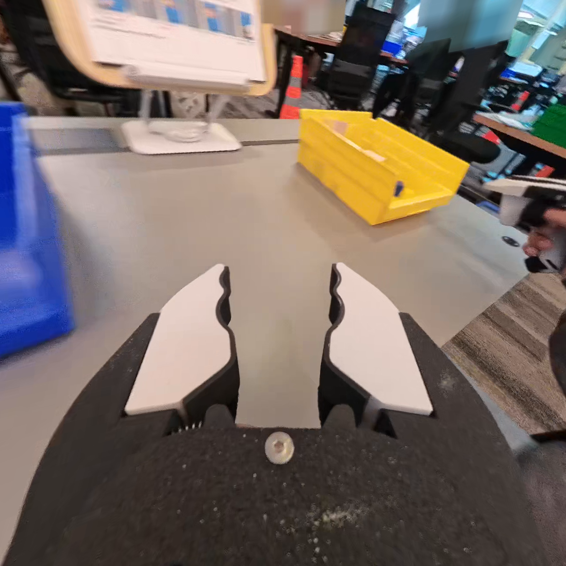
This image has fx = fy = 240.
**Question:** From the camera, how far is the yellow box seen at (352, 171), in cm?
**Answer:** ~43.0 centimeters

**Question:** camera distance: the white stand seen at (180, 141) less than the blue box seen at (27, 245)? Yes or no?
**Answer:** no

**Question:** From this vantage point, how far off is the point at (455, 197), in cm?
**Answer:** ~59.4 centimeters

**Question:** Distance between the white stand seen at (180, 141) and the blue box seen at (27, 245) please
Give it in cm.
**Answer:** ~46.1 centimeters

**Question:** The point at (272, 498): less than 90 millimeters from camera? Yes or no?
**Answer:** yes

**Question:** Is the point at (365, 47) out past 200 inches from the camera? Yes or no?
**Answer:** no

